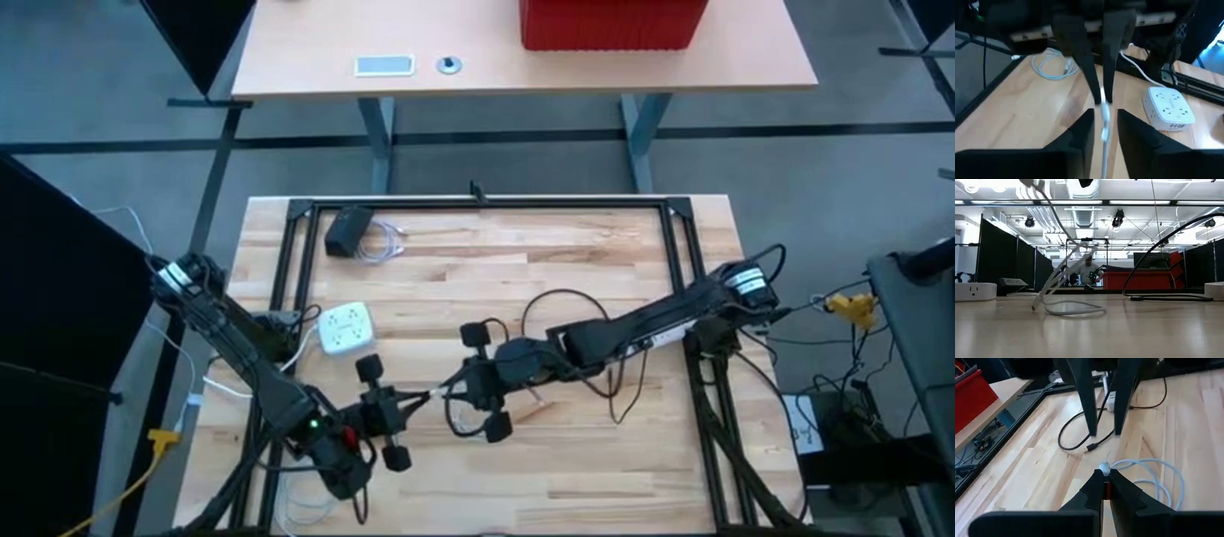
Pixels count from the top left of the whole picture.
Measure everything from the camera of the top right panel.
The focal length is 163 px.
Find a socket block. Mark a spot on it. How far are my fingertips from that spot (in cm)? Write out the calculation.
Where the fingertips would meet: pixel (1110, 115), depth ≈ 10.9 cm
Socket block: pixel (1168, 107), depth ≈ 38.0 cm
Ahead = object depth − fingertip depth = 38.0 − 10.9 = 27.1 cm
Right of the fingertips ≈ 16.4 cm
Down from the fingertips ≈ 2.8 cm
Straight-line distance = √(ahead² + right² + down²) = √(27.1² + 16.4² + 2.8²) = 31.8 cm
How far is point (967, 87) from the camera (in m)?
1.29
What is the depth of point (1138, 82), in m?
0.49
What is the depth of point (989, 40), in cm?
173.5
